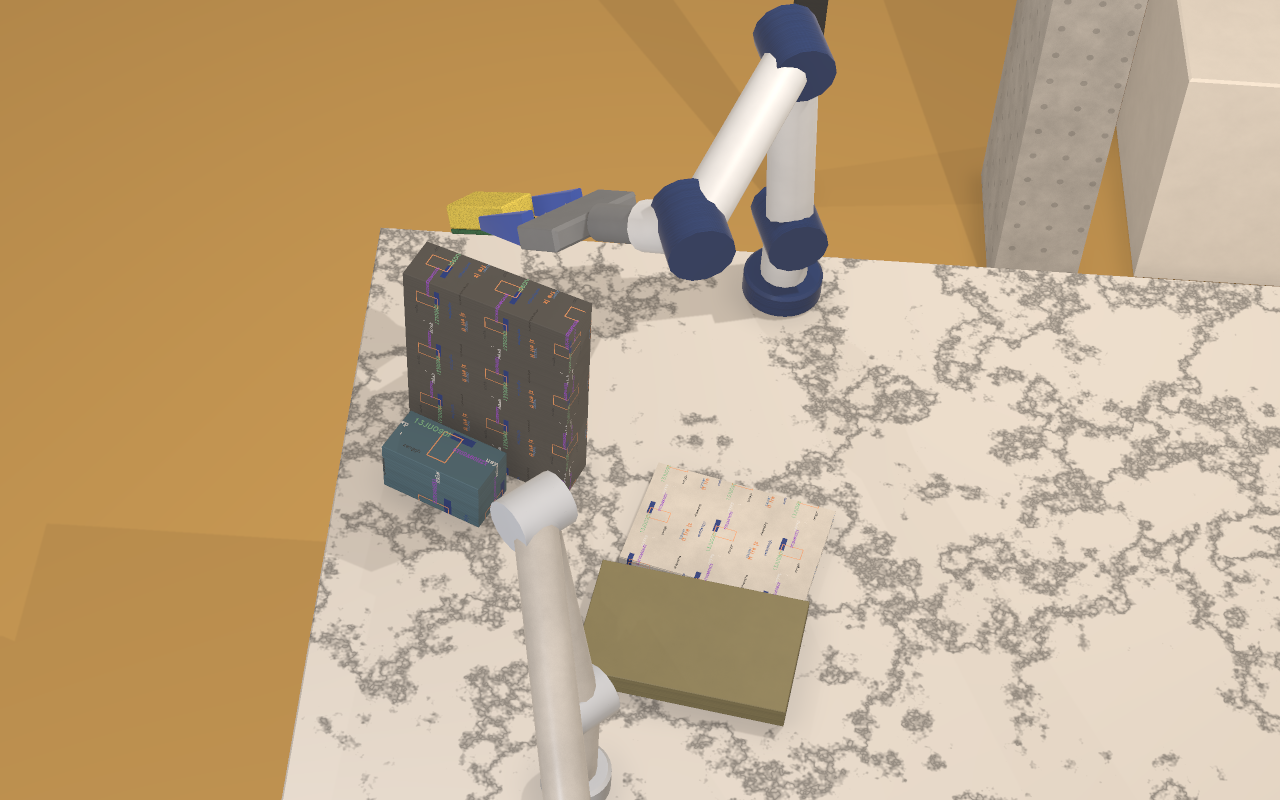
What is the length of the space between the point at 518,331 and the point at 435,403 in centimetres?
20.8

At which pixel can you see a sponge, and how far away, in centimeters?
(484, 206), 278.1 centimeters

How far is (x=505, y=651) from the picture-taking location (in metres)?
2.647

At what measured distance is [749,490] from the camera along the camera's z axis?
2.797 meters

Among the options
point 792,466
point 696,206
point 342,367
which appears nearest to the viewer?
point 696,206

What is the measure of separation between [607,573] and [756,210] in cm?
52.8

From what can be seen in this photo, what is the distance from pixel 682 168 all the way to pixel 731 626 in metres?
1.608

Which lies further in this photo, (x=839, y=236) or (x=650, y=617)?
(x=839, y=236)

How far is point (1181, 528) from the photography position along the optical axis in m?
2.799

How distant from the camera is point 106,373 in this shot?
3760 millimetres

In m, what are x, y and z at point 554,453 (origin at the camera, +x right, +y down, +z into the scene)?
(-0.098, 0.061, 2.738)

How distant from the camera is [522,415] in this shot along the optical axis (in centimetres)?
271.5

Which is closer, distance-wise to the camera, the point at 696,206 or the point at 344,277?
the point at 696,206

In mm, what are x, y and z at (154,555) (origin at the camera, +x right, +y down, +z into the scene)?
(-717, 230, 3533)

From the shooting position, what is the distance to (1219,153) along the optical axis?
3.769 m

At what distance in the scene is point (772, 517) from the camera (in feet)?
9.095

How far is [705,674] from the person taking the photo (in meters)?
2.603

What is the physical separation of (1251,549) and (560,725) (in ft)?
3.216

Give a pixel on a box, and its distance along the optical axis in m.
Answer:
(499, 360), 2.662 m
